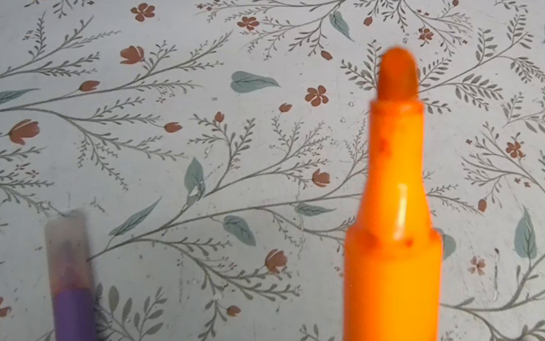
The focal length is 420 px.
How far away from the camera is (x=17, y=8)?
339mm

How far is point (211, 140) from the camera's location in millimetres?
279

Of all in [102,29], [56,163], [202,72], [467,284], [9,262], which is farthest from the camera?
[102,29]

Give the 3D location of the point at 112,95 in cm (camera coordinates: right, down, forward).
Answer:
(-9.6, -4.6, 29.9)

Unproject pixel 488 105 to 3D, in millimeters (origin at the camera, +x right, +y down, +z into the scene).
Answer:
(157, -44, 277)

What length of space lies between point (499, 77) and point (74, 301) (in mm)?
293

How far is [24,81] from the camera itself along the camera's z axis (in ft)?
1.011

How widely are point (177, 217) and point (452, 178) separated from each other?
166 mm

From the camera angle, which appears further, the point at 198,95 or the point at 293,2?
the point at 293,2

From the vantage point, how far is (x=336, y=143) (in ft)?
0.892

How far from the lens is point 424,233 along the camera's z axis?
5.8 cm

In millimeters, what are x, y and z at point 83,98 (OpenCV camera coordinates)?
(-112, -44, 299)

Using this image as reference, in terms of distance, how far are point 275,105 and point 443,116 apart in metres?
0.117

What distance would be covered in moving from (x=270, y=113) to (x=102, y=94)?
0.106 metres

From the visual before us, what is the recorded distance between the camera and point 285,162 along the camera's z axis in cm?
26.8

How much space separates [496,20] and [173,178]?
27.7 cm

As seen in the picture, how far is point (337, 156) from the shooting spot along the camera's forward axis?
267mm

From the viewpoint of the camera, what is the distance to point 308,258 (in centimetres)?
23.8

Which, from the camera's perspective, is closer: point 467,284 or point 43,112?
point 467,284

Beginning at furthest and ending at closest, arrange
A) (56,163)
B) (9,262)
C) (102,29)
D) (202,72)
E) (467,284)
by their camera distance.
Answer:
(102,29) → (202,72) → (56,163) → (9,262) → (467,284)

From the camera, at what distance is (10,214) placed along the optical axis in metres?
0.265

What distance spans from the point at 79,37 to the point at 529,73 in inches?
12.95
